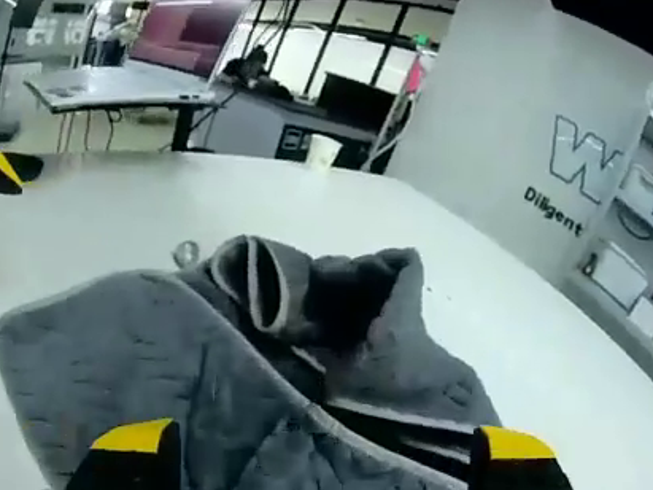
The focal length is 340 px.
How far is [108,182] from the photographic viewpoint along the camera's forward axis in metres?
0.391

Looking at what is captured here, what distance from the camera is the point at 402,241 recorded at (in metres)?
0.585

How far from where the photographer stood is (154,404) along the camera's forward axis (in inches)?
6.08

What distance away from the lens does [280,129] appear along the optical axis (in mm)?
2067

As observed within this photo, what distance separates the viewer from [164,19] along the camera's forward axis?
0.493 metres

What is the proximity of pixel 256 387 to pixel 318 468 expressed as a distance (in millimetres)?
67

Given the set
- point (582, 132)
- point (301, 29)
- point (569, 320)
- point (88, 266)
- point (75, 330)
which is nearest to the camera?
point (75, 330)

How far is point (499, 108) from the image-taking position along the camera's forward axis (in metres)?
2.168

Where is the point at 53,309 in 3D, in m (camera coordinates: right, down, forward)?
(-0.183, 0.039, 0.168)

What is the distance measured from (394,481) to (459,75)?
9.098 feet

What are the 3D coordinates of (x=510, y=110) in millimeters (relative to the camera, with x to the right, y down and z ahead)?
(1388, -1041, 2126)

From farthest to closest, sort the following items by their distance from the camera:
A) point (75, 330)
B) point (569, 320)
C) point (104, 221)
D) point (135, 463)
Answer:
1. point (569, 320)
2. point (104, 221)
3. point (75, 330)
4. point (135, 463)

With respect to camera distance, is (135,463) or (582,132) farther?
(582,132)

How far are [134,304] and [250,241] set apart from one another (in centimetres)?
11.4

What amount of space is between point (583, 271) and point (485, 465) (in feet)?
7.552

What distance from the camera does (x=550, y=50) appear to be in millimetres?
1815

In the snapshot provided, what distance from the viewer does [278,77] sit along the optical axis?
175.90 inches

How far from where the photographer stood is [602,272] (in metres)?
1.562

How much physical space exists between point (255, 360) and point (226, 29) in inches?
18.37

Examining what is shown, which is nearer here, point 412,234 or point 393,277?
point 393,277

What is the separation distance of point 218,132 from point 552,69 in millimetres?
2613

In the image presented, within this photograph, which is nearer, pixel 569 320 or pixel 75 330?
pixel 75 330

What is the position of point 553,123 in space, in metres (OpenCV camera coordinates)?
(1.684, -0.942, 1.969)
